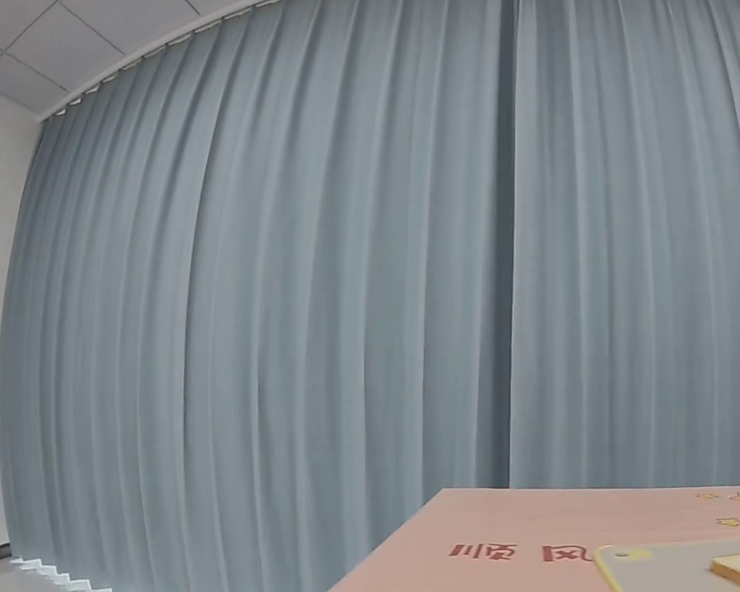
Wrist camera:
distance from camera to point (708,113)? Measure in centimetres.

109.6

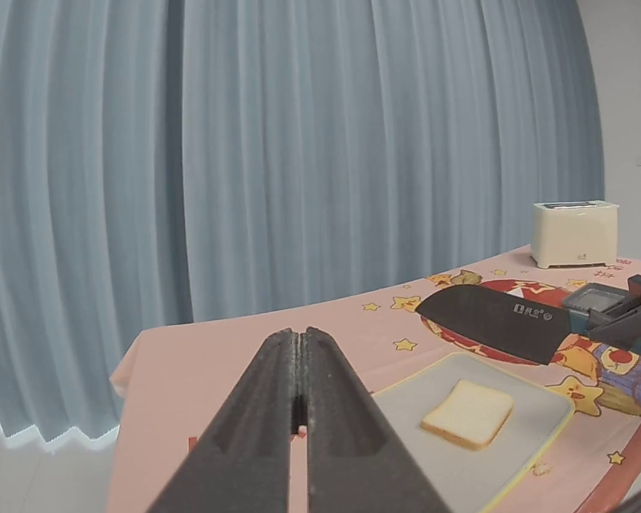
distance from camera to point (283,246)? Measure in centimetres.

116.5

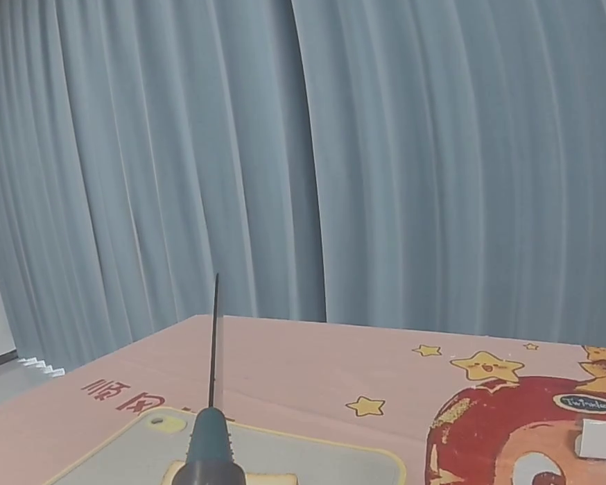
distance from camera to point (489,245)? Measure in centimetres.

89.7

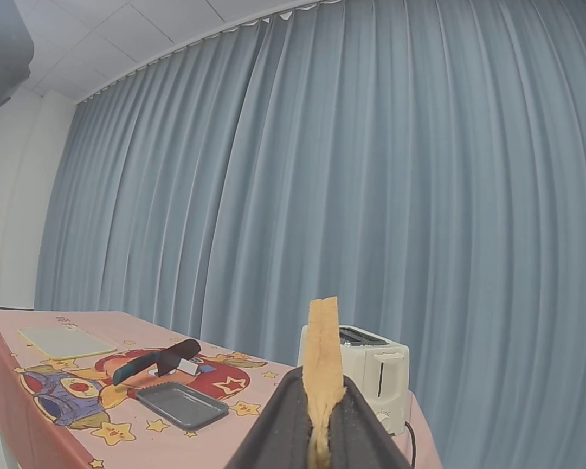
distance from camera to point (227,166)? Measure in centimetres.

162.7

